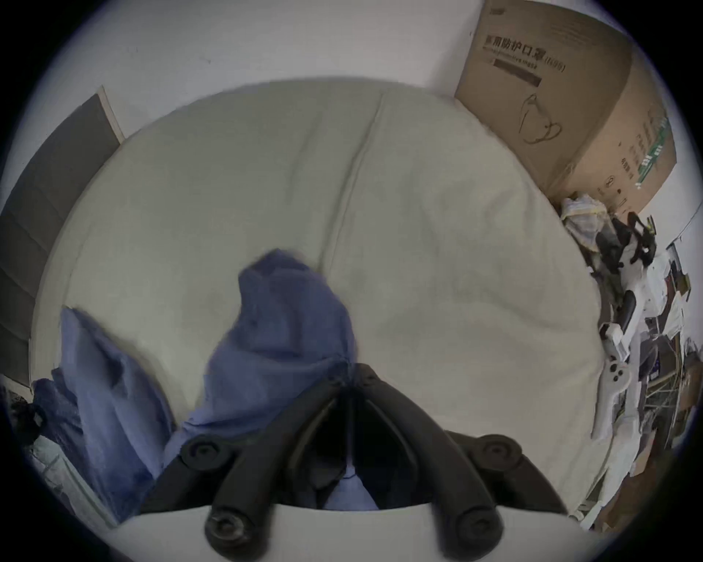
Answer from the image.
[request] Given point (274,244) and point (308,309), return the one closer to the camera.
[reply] point (308,309)
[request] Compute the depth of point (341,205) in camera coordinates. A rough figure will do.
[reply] 8 inches
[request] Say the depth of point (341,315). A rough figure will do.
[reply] 6 inches
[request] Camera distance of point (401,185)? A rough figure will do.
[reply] 8 inches
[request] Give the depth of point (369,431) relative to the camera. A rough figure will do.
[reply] 3 inches
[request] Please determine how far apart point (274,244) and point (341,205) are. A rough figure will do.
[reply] 3 inches
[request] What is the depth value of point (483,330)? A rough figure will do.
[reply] 6 inches
